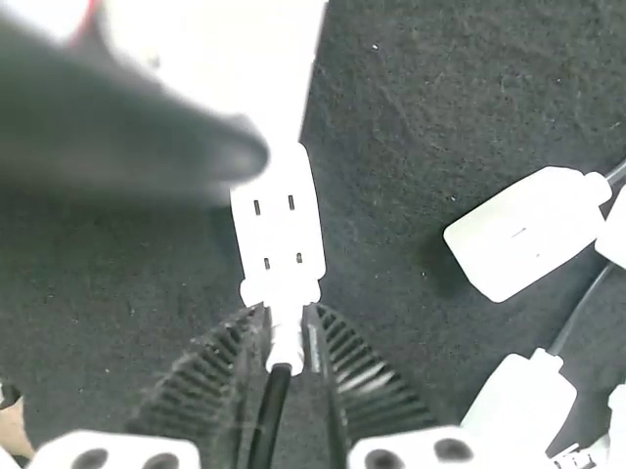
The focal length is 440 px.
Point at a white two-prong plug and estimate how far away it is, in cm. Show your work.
Pixel: (275, 207)
Opposite edges: (270, 157), (293, 375)
Size in pixels = √((293 - 270)² + (375 - 157)²) = 219 px
Actual size ≈ 6.7 cm
Depth = focal length × actual size / size in pixels = 440 × 6.7 / 219 = 13.5 cm
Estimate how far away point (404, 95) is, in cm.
15.5
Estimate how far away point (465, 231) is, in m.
0.165
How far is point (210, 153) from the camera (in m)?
0.144
